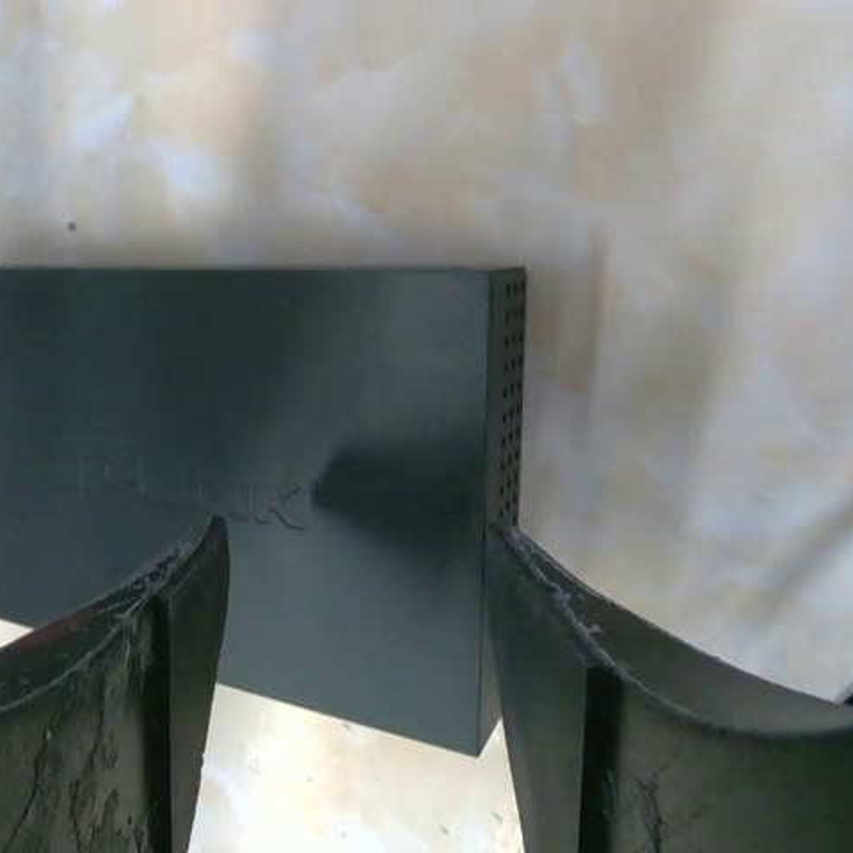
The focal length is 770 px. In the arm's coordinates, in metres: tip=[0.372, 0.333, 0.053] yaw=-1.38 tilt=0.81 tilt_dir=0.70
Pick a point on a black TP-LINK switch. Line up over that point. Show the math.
Black TP-LINK switch: at (288, 400)
Going straight down, the gripper lands at: (371, 527)
Error right in the picture: about -0.019 m
Error up in the picture: about 0.024 m
Picture right, in the arm's axes = (cos(yaw), sin(yaw)) = (cos(-1.38), sin(-1.38)) = (0.190, -0.982)
Picture up, in the arm's axes = (-sin(yaw), cos(yaw)) = (0.982, 0.190)
Move = error right * picture right + error up * picture up = -0.019 * (0.190, -0.982) + 0.024 * (0.982, 0.190) = (0.020, 0.023) m
New position = tip + move = (0.372, 0.333) + (0.020, 0.023) = (0.392, 0.356) m
Length of the move = sqrt(0.020^2 + 0.023^2) = 0.030 m
Lined up to begin with (within 0.02 m)? 0.030 >= 0.02, so no
